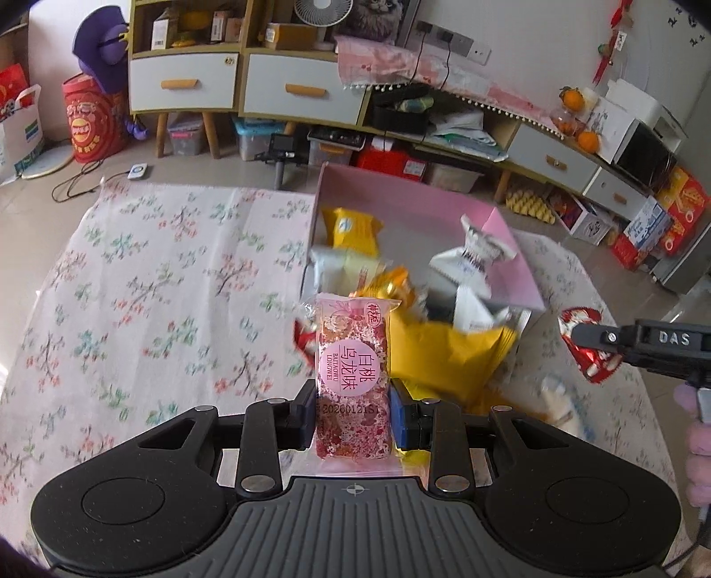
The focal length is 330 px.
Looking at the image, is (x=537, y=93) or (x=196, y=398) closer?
(x=196, y=398)

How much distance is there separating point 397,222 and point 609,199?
142.0cm

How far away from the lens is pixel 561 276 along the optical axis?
456 millimetres

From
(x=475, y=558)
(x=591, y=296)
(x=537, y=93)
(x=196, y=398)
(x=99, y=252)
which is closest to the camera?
(x=475, y=558)

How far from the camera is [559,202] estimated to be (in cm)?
137.6

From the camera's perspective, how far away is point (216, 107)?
81.9 centimetres

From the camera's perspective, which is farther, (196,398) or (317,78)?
(317,78)

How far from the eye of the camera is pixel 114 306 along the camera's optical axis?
0.822 ft

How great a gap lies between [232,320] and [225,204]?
0.566 feet

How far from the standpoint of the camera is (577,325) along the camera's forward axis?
20.6 centimetres

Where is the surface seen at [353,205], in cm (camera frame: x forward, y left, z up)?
(41.2, 0.5, 13.0)

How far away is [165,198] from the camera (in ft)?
1.16

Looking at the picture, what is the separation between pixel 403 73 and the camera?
81.1cm

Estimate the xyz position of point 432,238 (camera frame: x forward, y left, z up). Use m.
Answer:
(0.413, -0.096, 0.087)

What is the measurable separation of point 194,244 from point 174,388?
164 mm

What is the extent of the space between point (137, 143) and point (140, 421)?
124.5 centimetres

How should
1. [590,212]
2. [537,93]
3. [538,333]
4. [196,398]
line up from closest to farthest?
[196,398]
[538,333]
[537,93]
[590,212]

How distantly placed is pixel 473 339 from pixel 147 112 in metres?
1.14

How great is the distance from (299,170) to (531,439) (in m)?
1.13

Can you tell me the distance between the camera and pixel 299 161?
100.7 cm

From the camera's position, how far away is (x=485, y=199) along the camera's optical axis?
124.4 centimetres

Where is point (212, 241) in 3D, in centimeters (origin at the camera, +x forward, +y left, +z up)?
(32.8, 15.6, 7.1)

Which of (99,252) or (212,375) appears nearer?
(212,375)
